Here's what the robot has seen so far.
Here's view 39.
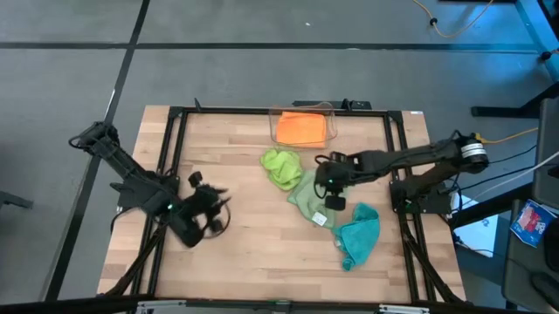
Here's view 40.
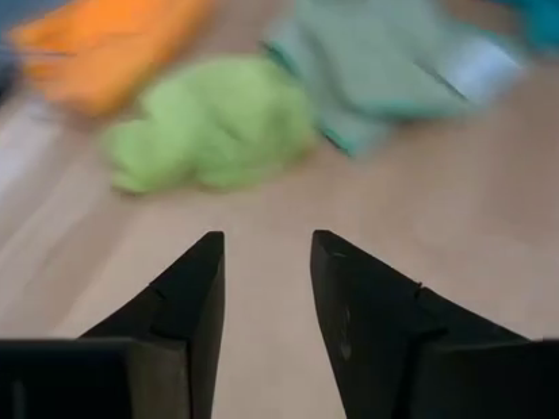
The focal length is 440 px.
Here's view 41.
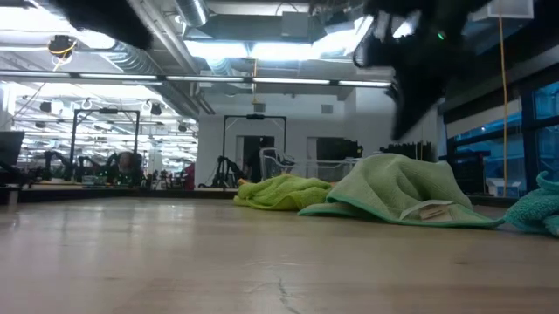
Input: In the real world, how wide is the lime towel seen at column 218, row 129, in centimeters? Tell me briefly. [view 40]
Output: Width-wise, the lime towel seen at column 218, row 129 comes in at 11.6cm.
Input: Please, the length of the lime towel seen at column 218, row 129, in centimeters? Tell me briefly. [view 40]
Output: Judging from the image, the lime towel seen at column 218, row 129 is about 18.0cm long.
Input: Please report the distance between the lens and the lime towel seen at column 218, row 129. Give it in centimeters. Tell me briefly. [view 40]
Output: The camera sees the lime towel seen at column 218, row 129 at a depth of 36.8cm.
